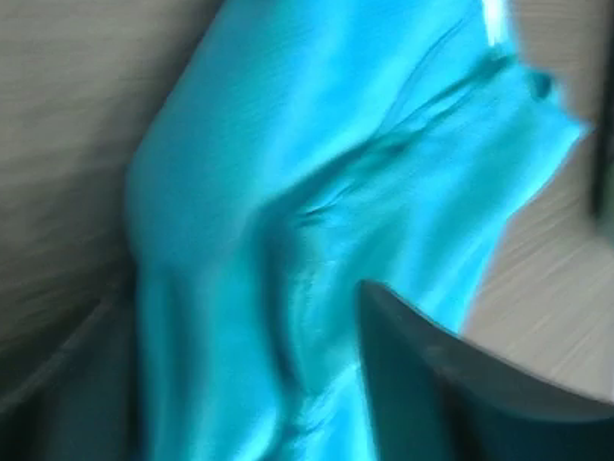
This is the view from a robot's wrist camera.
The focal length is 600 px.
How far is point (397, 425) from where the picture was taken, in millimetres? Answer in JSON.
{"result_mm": 103}
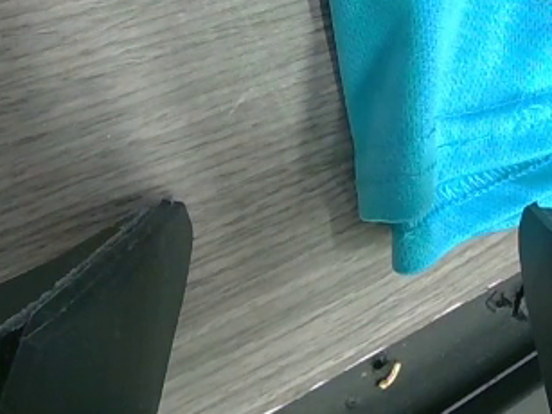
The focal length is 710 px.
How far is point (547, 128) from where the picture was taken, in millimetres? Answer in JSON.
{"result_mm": 185}
